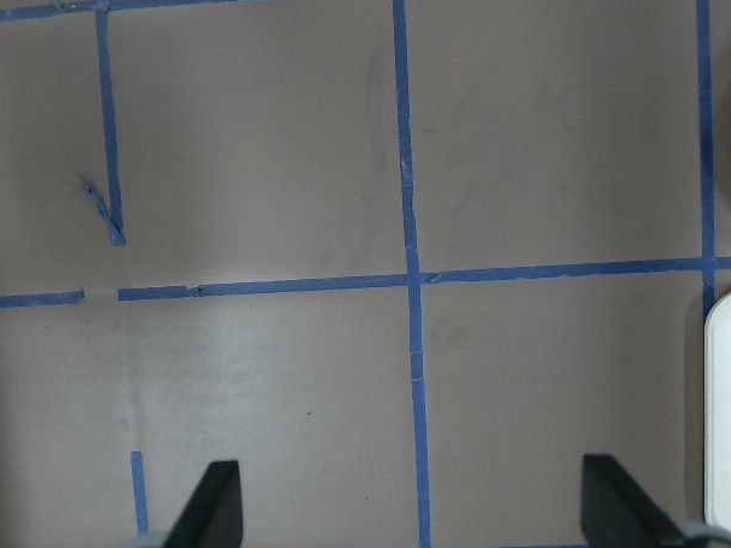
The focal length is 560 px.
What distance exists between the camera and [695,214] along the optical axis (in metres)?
0.450

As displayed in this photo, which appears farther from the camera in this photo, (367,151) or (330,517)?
(330,517)

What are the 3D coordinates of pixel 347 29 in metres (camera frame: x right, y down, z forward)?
(-0.015, -0.196, 0.449)

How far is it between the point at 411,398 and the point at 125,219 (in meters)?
0.283

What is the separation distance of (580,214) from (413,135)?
14.9 centimetres

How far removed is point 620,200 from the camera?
0.451 meters

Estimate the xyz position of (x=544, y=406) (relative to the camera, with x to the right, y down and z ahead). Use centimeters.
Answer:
(14.9, 11.0, 46.9)

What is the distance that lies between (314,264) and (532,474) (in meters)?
0.255

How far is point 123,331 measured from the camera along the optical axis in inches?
18.82

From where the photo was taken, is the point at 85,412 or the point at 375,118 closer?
the point at 375,118

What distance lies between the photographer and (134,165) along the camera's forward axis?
18.35 inches

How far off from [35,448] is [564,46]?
0.560m

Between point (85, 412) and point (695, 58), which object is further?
point (85, 412)

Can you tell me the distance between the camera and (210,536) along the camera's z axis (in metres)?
0.120

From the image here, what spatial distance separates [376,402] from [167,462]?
189mm

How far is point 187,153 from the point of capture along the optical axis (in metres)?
0.464

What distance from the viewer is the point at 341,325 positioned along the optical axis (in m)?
0.471

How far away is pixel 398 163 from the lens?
45.7 centimetres

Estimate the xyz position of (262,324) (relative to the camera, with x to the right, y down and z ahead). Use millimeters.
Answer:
(-86, 42, 473)

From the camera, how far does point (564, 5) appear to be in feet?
1.442

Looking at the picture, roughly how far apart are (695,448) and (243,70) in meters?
0.486
